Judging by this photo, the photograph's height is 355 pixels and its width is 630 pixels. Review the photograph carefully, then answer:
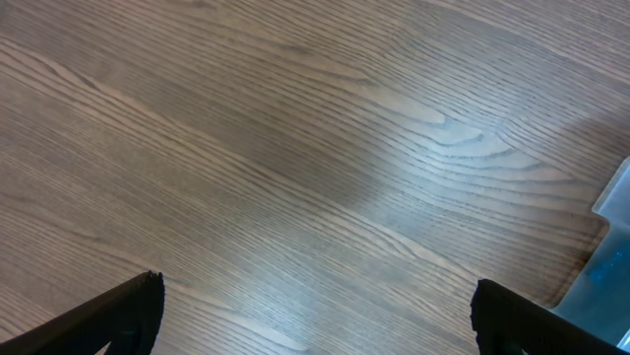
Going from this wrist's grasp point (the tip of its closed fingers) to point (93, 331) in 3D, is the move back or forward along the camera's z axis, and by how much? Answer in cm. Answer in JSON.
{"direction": "back", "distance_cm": 2.8}

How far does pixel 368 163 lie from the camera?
320 millimetres

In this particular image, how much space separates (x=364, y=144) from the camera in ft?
1.04

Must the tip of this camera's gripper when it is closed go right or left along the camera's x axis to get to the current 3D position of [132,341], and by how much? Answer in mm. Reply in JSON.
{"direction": "left", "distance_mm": 47}

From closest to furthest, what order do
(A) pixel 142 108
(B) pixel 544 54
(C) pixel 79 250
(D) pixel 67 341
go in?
1. (D) pixel 67 341
2. (B) pixel 544 54
3. (A) pixel 142 108
4. (C) pixel 79 250

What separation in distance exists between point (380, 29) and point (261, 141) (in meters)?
0.16

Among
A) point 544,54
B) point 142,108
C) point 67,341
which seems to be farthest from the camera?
point 142,108

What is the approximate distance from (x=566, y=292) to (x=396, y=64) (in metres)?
0.28

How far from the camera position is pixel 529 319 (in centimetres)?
7.0

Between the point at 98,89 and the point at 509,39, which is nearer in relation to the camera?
the point at 509,39

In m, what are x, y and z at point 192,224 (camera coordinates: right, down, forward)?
(-0.137, 0.050, 0.350)

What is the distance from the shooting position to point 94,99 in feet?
1.13

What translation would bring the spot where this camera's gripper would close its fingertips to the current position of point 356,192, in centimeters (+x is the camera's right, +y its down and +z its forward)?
(4.1, -1.9, 23.0)

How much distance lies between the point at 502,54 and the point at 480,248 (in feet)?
0.61

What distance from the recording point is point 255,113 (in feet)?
1.07

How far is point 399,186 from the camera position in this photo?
0.32 metres

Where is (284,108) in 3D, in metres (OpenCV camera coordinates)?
(-0.032, -0.070, 0.322)

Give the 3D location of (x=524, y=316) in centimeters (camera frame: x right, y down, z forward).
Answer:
(4.7, 3.1, 7.2)

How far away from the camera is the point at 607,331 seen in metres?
0.24

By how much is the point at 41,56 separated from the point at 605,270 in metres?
0.61

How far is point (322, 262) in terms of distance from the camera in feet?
1.11

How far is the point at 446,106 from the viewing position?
304mm

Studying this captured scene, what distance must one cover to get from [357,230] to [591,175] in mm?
225

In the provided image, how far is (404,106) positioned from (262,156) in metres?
0.15

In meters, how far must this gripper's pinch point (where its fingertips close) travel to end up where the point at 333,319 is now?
0.28

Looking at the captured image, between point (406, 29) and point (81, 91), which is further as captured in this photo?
point (81, 91)

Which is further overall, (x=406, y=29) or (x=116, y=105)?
(x=116, y=105)
